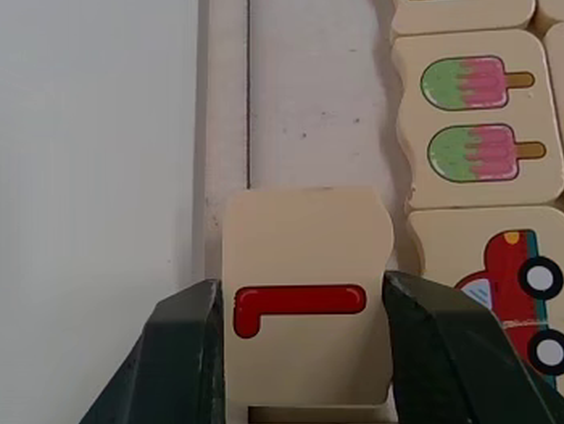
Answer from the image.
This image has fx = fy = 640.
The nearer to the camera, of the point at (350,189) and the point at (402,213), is the point at (350,189).
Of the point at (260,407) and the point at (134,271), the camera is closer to the point at (260,407).
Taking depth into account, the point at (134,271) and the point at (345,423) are 56 mm apart.
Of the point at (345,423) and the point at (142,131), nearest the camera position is the point at (345,423).
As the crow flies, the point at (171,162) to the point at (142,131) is 11 mm.
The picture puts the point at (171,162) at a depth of 141 mm.
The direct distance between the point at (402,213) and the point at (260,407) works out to 48 mm.
